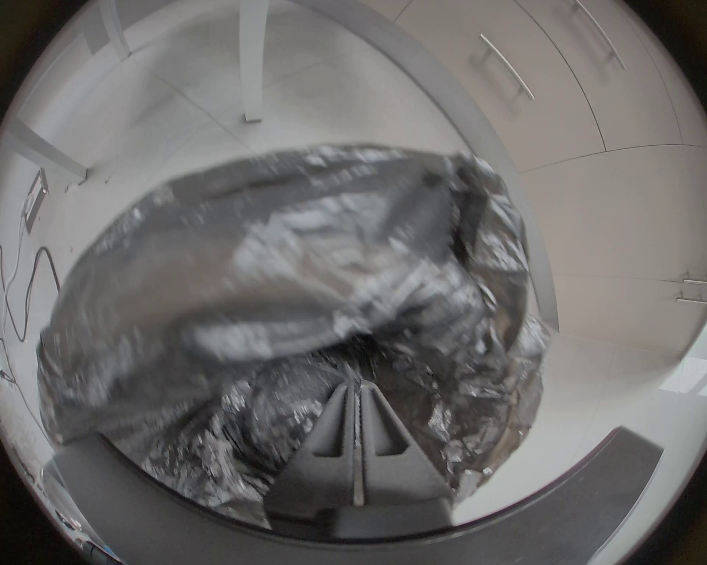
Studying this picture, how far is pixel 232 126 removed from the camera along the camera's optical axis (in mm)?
203

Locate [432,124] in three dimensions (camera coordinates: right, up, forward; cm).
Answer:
(18.9, 37.6, 35.1)

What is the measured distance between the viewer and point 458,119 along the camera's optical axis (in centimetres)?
35.8

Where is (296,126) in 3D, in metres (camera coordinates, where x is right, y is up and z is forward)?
(-0.090, 0.247, 0.241)

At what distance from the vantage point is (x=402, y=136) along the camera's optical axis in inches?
12.48

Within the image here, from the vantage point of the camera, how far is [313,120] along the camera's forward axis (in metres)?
0.250

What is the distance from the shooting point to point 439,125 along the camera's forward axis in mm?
362

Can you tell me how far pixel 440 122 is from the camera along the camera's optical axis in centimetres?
36.3

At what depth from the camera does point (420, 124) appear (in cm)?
33.5

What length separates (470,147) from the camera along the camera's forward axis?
40.4cm

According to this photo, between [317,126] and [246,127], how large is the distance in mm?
113

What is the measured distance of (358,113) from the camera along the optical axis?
27.9 cm

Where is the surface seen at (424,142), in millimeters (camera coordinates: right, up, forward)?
(153, 303, 339)
